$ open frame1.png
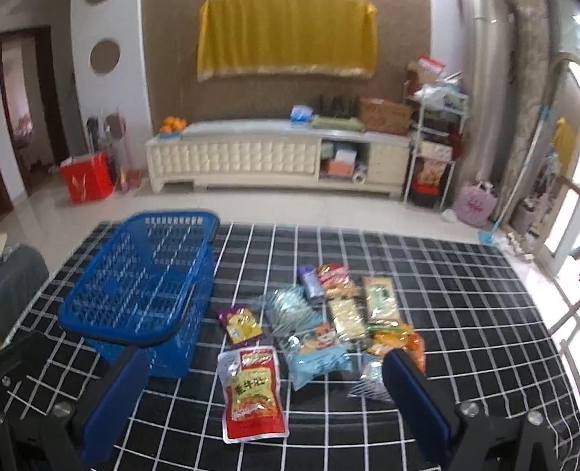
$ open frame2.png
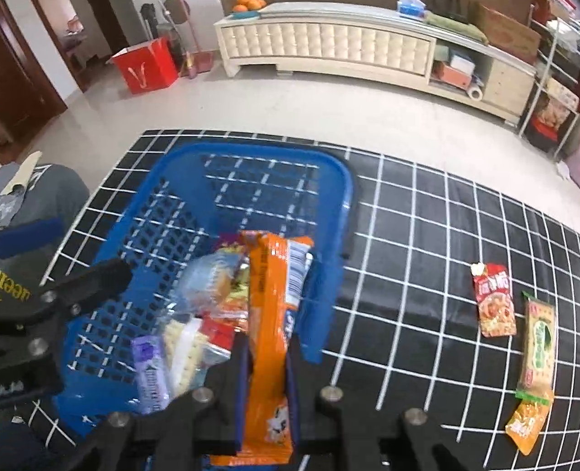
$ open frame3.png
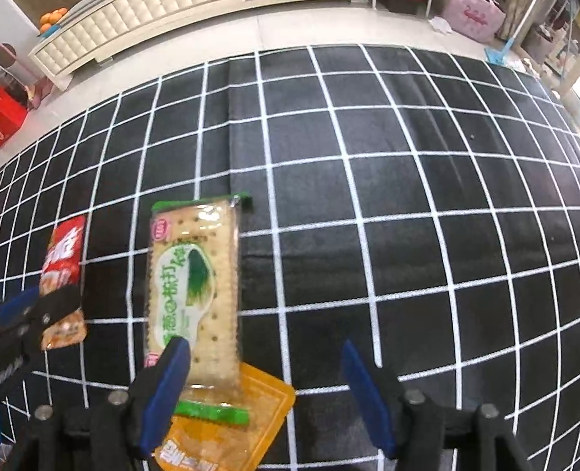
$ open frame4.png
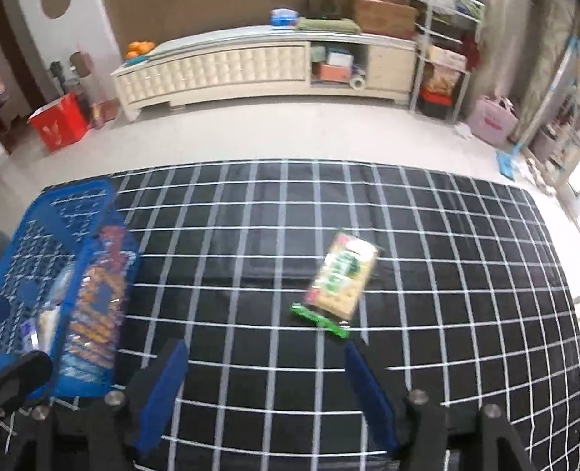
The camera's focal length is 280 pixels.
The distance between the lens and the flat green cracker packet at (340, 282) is 0.31 m.
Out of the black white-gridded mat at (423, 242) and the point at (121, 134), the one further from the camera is the point at (121, 134).
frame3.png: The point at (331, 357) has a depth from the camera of 0.15 m.
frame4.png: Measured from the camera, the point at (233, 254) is 0.35 m away.
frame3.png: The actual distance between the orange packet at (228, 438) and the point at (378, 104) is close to 0.26 m.
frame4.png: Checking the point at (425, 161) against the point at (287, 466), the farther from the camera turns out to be the point at (425, 161).
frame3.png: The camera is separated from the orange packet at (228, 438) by 0.13 m.
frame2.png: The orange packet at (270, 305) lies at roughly 0.11 m from the camera.
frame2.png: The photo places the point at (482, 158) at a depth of 0.98 m.
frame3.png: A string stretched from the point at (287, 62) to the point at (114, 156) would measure 0.19 m.
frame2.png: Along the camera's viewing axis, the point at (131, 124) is 1.34 m out.
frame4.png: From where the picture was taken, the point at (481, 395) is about 0.23 m away.
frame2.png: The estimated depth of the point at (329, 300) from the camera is 0.15 m.
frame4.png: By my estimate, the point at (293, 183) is 0.43 m from the camera.
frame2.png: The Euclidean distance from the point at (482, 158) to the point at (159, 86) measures 1.87 m.
